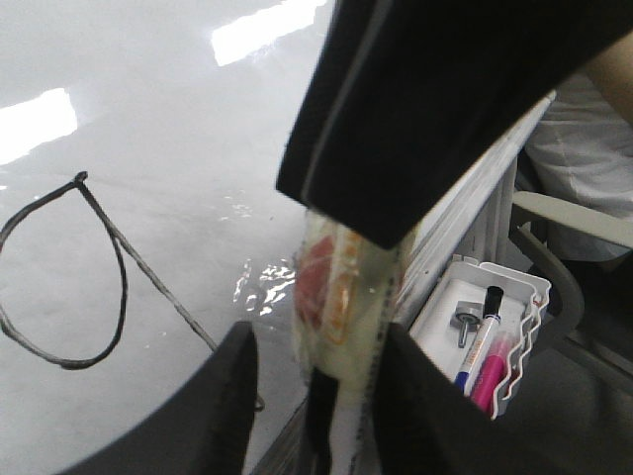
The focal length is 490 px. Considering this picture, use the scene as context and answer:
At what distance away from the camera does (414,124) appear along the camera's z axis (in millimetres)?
82

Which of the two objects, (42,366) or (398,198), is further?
(42,366)

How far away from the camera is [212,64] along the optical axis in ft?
0.855

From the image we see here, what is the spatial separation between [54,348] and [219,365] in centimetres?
10.1

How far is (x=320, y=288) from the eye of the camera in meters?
0.102

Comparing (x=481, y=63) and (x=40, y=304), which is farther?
(x=40, y=304)

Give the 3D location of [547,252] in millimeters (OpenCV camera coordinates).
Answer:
(372, 56, 793)

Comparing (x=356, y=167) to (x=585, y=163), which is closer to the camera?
(x=356, y=167)

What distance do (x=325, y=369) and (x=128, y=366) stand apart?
0.100 metres

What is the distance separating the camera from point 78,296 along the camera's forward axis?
0.568 feet

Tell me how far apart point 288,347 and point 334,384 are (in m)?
0.110

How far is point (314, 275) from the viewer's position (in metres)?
0.107

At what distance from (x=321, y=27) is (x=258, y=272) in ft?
0.639

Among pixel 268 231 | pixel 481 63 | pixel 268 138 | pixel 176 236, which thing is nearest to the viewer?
pixel 481 63

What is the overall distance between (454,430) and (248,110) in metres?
0.217

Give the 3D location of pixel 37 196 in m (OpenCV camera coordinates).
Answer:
(-0.102, -0.008, 0.180)

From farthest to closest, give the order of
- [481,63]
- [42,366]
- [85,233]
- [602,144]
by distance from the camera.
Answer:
[602,144]
[85,233]
[42,366]
[481,63]

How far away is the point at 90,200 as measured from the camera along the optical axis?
191 mm

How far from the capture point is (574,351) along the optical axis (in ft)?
2.721

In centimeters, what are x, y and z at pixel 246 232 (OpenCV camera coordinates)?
(-3.3, 0.7, 22.6)

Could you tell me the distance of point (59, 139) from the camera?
0.638ft

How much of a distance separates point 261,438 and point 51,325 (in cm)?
8.5

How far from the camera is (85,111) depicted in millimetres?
206
